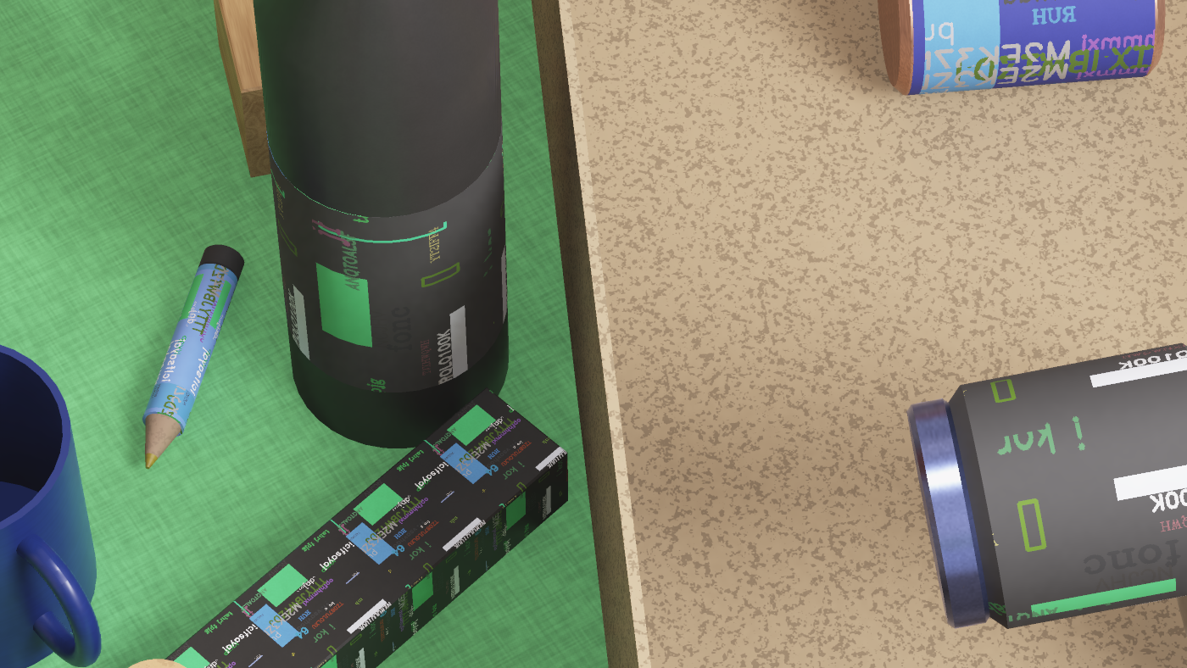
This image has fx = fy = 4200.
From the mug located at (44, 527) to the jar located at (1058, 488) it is 0.39 m.
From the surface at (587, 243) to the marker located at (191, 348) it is 0.23 m.
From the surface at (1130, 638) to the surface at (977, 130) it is 0.25 m.
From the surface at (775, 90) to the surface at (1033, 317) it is 0.16 m.
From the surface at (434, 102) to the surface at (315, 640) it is 0.22 m.
